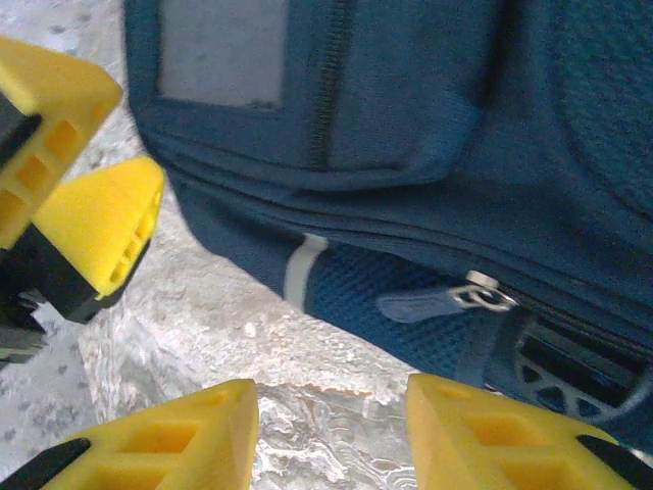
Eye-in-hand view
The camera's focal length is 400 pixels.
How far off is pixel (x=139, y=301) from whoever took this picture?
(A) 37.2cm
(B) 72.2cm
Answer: A
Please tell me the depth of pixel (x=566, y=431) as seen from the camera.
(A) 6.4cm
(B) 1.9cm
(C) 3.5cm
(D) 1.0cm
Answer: A
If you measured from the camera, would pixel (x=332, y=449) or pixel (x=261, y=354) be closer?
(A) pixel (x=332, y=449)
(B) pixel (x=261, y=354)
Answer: A
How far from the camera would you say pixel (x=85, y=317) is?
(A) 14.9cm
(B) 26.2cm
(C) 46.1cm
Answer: A
